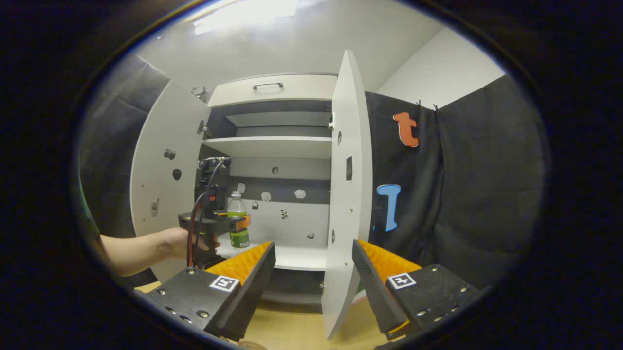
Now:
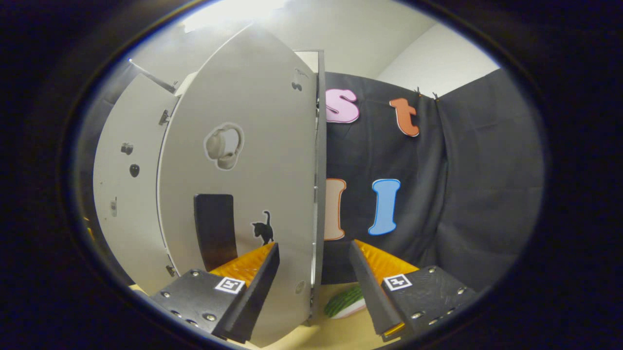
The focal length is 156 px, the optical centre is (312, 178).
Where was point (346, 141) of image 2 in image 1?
hidden
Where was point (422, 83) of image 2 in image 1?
[422, 96]
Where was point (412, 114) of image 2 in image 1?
[412, 127]
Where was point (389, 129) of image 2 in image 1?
[392, 141]
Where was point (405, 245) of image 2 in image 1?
[404, 243]
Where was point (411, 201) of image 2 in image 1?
[410, 204]
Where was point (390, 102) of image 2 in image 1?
[394, 116]
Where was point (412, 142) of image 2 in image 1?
[412, 151]
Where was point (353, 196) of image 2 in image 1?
hidden
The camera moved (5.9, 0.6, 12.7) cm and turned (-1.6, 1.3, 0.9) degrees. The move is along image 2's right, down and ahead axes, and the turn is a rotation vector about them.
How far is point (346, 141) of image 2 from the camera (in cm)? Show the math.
Match in image 1: hidden, so can't triangulate
Depth ≈ 68.6 cm
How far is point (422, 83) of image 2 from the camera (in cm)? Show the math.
Match in image 1: (422, 96)
Lens distortion: too large to triangulate
Depth ≈ 88.1 cm
